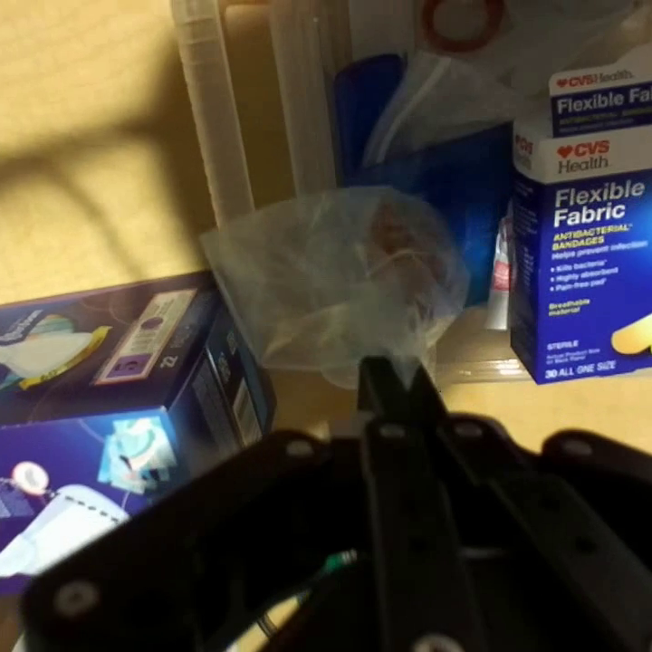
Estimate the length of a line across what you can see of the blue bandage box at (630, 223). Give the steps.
True span: about 13.3 cm
Endpoints: (627, 374), (634, 49)
Span in the image = sqrt((634 - 627)^2 + (374 - 49)^2) = 325 px
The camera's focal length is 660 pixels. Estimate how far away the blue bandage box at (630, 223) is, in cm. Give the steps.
Distance from the camera = focal length * true span / span in the image = 660 * 13.3 / 325 = 27.0 cm
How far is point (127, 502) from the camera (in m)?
0.270
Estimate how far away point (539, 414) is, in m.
0.385
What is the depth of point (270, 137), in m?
0.309
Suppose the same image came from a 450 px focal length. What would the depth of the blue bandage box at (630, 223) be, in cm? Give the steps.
Distance from the camera = focal length * true span / span in the image = 450 * 13.3 / 325 = 18.4 cm
